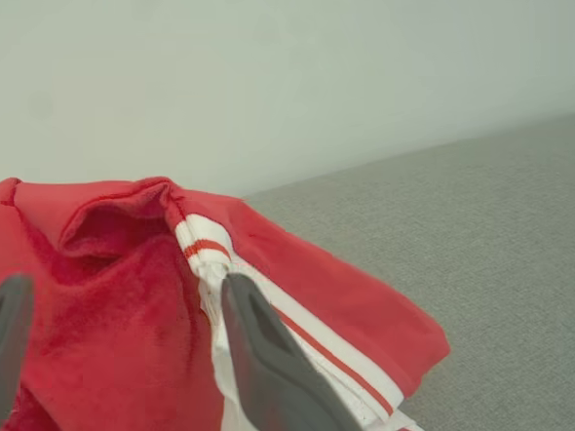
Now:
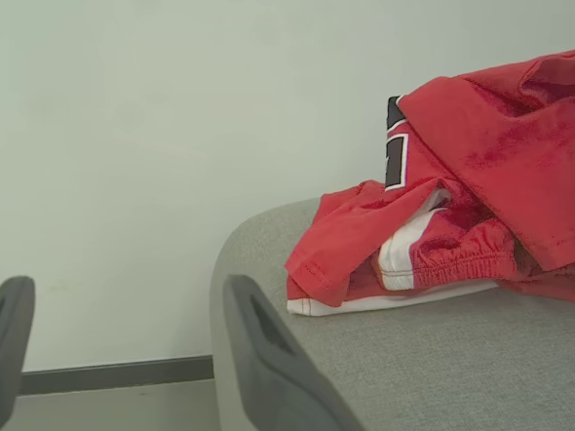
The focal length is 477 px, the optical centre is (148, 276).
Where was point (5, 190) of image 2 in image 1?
out of view
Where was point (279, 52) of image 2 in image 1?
out of view
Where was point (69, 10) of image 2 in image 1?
out of view
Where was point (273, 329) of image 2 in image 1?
on the gripper
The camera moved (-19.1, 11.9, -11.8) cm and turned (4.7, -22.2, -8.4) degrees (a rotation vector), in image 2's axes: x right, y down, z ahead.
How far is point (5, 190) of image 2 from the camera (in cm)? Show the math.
Same point in image 1: out of view, so can't triangulate
Estimated depth ≈ 64.7 cm
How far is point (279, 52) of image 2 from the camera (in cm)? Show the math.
Same point in image 1: out of view, so can't triangulate
Estimated depth ≈ 53.7 cm
